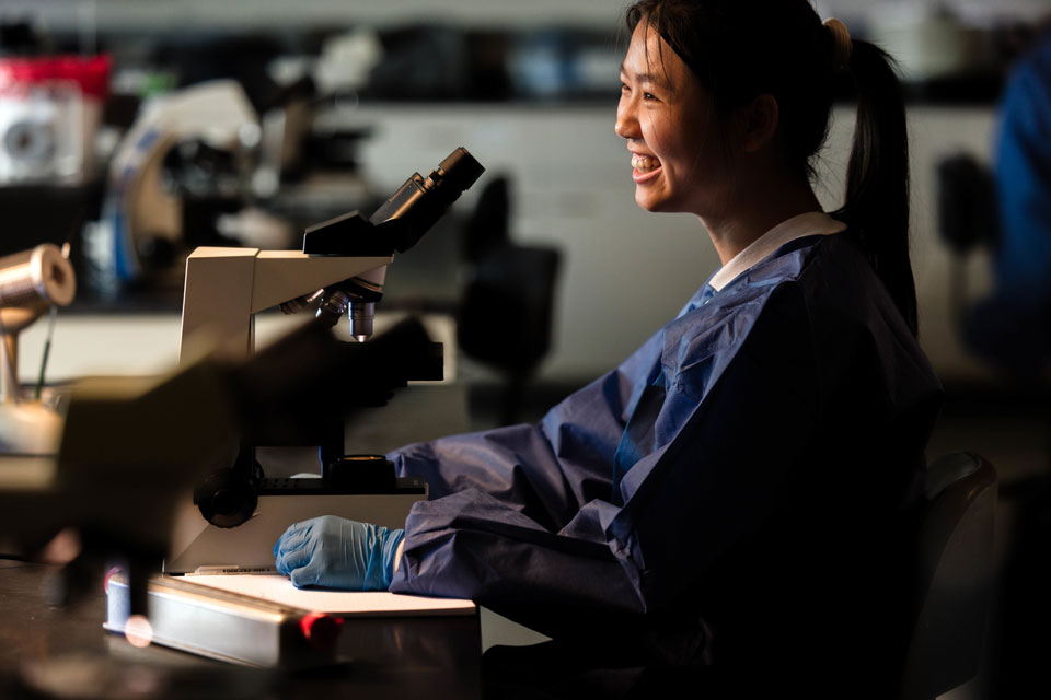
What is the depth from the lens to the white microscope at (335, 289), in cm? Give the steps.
Edges: (463, 148), (167, 571)
Physical size parallel to the image plane ≈ 43.1 cm
Apparent size = √((463 − 167)² + (571 − 148)²) = 516 px
Focal length ≈ 2350 px
Depth = focal length × physical size ÷ apparent size = 2350 × 43.1 ÷ 516 = 196.3 cm
